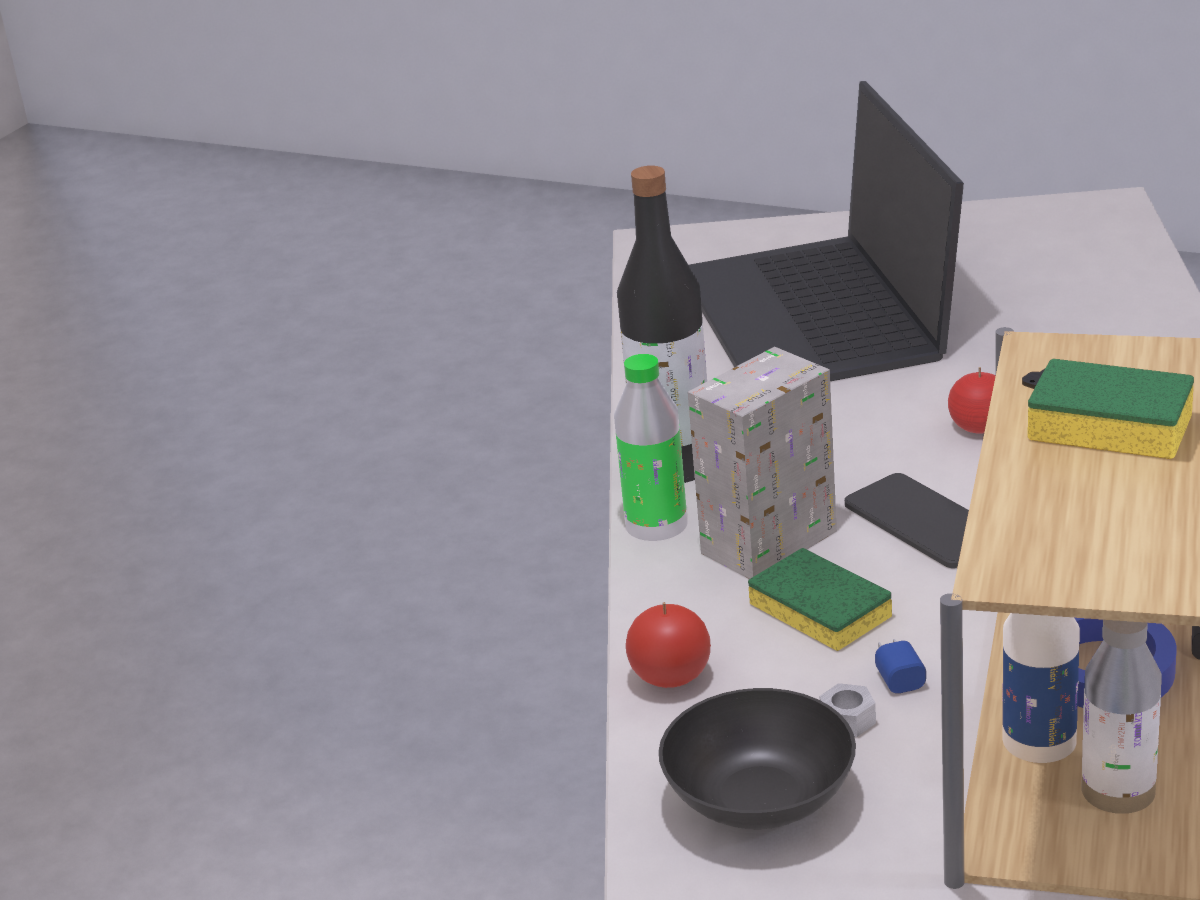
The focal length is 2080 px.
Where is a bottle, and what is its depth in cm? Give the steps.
Pixel: (1121, 720)
Edges: (1083, 715), (1159, 718)
Size in pixels = sqrt((1159 - 1083)^2 + (718 - 715)^2) = 76 px
Actual size: about 5.2 cm
Distance = focal length * actual size / size in pixels = 2080 * 5.2 / 76 = 142.3 cm
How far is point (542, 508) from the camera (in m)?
3.749
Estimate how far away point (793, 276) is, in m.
2.287
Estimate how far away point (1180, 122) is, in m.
4.256
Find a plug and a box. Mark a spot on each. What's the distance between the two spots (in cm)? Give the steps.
Plug: at (900, 666), depth: about 164.1 cm
Box: at (763, 461), depth: about 176.2 cm
Gap across the image: about 18.8 cm
Depth gap = 176.2 - 164.1 = 12.1 cm
Distance = sqrt(gap across the image^2 + depth gap^2) = sqrt(18.8^2 + 12.1^2) = 22.4 cm
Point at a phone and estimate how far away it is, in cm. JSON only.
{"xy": [913, 516], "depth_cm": 185.9}
